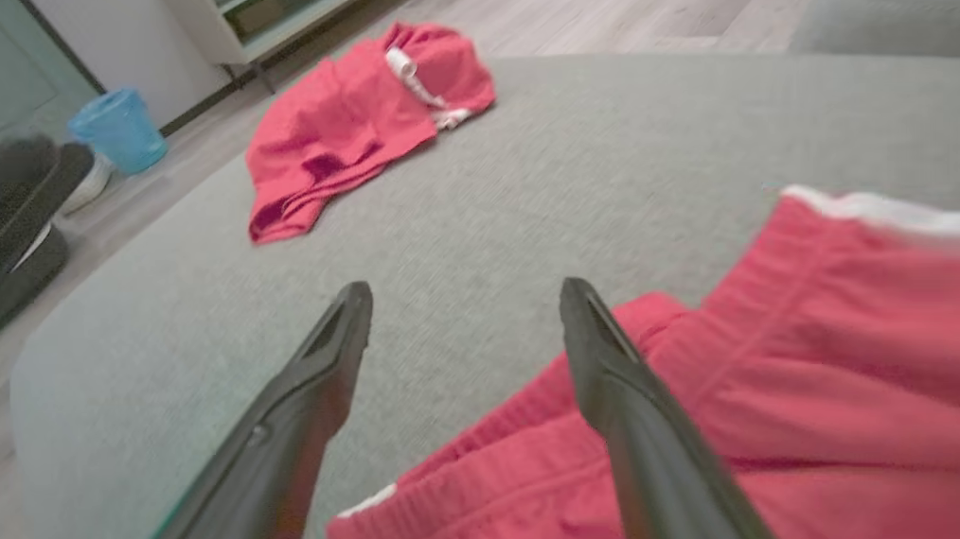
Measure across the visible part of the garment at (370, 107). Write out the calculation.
Real span: about 19.0 cm
Edges: (256, 186), (469, 40)
Apparent span = sqrt((469 - 256)^2 + (186 - 40)^2) = 258 px
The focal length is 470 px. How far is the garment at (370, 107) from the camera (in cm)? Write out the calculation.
Distance = focal length * real span / apparent span = 470 * 19.0 / 258 = 34.6 cm
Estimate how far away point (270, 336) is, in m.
0.242
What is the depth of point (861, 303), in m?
0.108
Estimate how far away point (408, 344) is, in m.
0.200
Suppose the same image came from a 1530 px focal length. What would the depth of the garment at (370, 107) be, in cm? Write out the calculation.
Distance = focal length * real span / apparent span = 1530 * 19.0 / 258 = 112.7 cm
